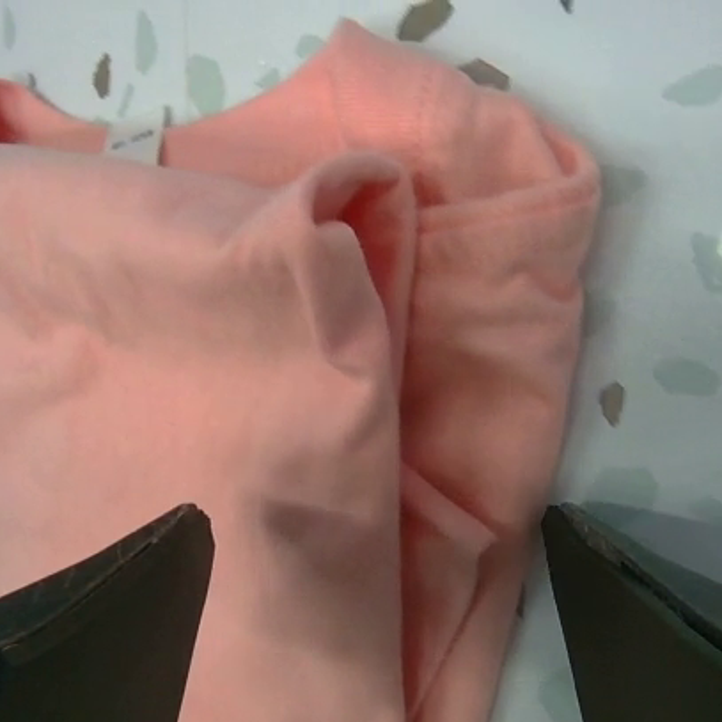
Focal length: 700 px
**Does the extended centerline of the gripper come within 0.04 meters of the white label?
1: Yes 2: No**
2

**Robot, how far are your fingertips from the salmon-pink cloth t-shirt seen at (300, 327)?
1: 0.04 meters 2: 0.01 meters 3: 0.02 meters**
1

**How far must I push the gripper forward so the fingertips line up with the white label?
1: 0.12 meters 2: 0.06 meters 3: 0.26 meters**
1

